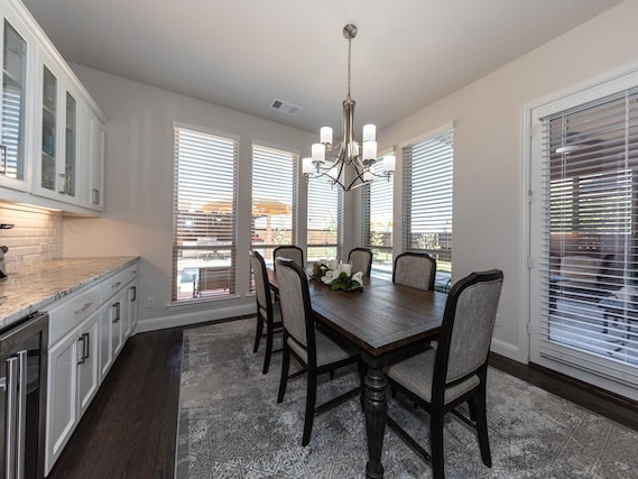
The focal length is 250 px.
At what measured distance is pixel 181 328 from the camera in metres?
3.32

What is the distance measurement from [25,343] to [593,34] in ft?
13.2

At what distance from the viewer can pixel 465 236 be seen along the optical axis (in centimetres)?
285

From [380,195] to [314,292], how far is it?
2.71m

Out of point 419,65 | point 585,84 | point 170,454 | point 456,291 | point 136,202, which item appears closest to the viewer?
point 456,291

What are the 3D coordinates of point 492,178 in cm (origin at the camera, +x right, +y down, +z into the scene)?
(186, -64, 259)

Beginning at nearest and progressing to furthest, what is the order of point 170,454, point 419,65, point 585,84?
1. point 170,454
2. point 585,84
3. point 419,65

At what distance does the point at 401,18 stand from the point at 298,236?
3009 mm

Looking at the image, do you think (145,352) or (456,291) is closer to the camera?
(456,291)

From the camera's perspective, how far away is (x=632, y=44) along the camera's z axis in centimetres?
173

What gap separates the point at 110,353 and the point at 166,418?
846 millimetres

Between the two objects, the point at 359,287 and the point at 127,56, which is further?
the point at 127,56

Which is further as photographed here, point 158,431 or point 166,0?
point 166,0

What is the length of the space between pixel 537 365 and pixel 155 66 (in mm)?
4885

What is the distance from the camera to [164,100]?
330 centimetres

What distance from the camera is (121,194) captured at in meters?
3.12

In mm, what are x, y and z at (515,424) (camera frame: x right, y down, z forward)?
(1283, 1202, 1572)

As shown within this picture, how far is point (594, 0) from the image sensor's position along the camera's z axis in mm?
1757

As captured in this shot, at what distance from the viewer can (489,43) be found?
87.0 inches

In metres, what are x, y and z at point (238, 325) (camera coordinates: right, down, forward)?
(-1.03, 1.13, 3.40)

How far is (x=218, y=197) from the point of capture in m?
3.64

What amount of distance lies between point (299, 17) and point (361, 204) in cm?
296

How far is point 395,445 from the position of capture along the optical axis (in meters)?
1.46
